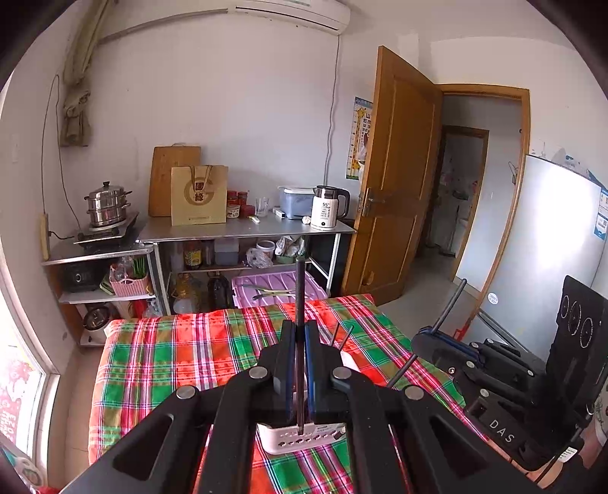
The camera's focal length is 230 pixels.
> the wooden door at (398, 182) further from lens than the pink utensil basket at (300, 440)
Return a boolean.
True
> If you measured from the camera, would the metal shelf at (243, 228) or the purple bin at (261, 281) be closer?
The metal shelf.
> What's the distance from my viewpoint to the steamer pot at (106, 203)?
About 854 mm.
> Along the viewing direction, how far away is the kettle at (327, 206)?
About 1238 mm.
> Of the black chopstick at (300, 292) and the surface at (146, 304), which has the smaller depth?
The black chopstick at (300, 292).
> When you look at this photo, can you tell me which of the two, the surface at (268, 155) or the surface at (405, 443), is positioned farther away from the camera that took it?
The surface at (268, 155).
